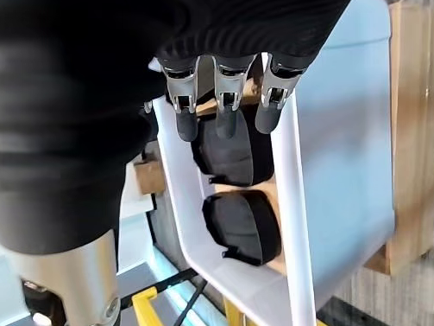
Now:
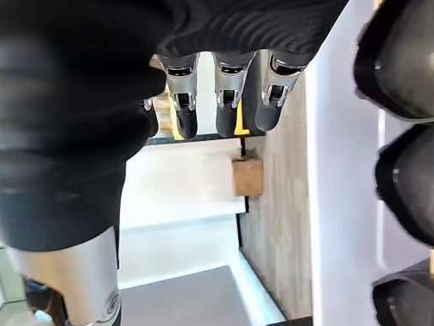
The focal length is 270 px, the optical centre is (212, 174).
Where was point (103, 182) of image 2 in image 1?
on the gripper
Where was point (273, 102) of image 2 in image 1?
on the gripper
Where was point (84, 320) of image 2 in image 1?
on the gripper
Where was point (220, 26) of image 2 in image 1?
on the gripper
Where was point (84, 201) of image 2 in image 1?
on the gripper
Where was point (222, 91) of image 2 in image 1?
on the gripper
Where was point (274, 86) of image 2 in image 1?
on the gripper
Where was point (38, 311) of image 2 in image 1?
on the gripper
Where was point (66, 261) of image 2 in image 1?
on the gripper
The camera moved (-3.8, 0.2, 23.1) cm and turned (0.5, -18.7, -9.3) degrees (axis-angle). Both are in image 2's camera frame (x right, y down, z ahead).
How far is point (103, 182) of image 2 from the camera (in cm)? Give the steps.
In image 1: it moves with the camera, so can't triangulate
Depth by eye ≈ 6.2 cm
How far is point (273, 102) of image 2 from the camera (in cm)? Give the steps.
In image 1: it moves with the camera, so can't triangulate
Depth by eye ≈ 14.6 cm
